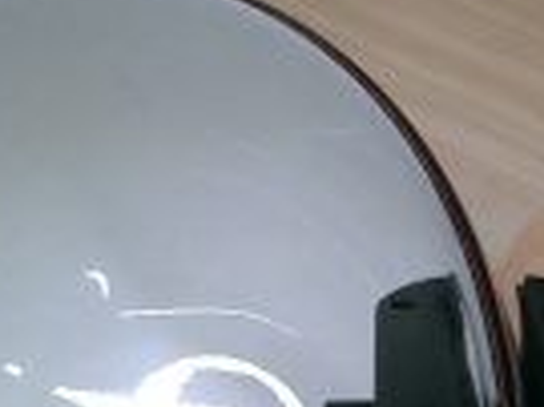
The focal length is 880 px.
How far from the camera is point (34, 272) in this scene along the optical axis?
0.182m

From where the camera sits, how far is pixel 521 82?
353 millimetres

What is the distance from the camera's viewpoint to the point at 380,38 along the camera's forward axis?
383mm

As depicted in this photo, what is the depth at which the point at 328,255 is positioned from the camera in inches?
6.01

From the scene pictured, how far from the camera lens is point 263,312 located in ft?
0.551

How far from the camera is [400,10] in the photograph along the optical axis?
0.389 meters

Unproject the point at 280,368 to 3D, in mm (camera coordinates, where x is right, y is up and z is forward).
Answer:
(2, -32, 167)

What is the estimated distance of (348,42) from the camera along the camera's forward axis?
38.7 centimetres

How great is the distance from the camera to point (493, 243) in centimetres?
32.2

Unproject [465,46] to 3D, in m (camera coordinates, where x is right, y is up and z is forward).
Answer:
(0.083, 0.066, 0.370)

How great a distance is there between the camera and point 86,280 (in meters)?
0.182

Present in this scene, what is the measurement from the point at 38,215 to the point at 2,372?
3.4cm

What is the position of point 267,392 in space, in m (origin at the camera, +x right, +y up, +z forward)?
(0.000, -0.036, 0.168)
